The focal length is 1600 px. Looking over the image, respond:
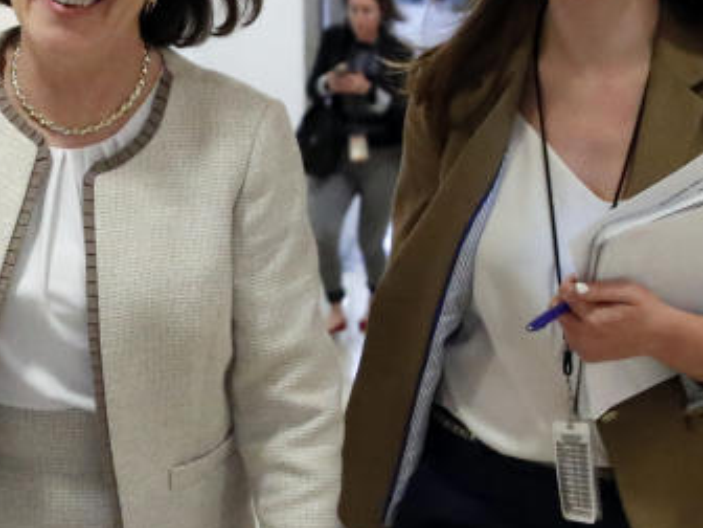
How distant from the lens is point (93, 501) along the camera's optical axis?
1796mm

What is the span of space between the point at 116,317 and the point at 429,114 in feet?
1.63

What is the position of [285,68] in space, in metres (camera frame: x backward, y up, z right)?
(-9.06, 1.11, -0.37)

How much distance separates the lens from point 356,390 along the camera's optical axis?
194 cm

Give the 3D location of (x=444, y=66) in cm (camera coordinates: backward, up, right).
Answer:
(-197, 24, 11)

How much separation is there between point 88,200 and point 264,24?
742 centimetres

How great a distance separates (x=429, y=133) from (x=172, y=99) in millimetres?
339

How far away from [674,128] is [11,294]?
77 cm

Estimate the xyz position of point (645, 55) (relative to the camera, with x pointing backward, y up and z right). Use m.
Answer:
(-1.91, 0.25, 0.35)

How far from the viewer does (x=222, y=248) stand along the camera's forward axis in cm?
179

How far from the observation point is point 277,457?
1.85 metres

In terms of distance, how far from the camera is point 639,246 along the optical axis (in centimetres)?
168

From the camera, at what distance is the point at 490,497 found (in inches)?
75.0

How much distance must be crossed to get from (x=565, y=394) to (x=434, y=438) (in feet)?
0.67

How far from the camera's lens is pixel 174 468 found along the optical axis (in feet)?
5.95

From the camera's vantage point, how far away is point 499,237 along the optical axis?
187 cm

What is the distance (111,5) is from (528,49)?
52 cm

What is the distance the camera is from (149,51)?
6.18ft
